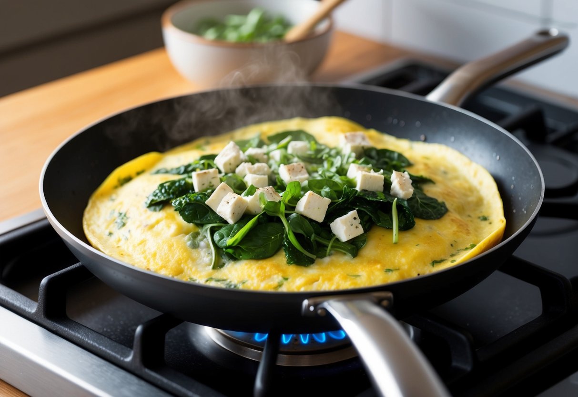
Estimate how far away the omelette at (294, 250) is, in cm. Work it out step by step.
Opposite edges: (87, 202), (502, 202)
Physical size ≈ 19.8 cm
Size in the image = 502 - 87 = 415 px
Focal length ≈ 1110 px
Distance = focal length · physical size / size in the image = 1110 · 19.8 / 415 = 53.0 cm
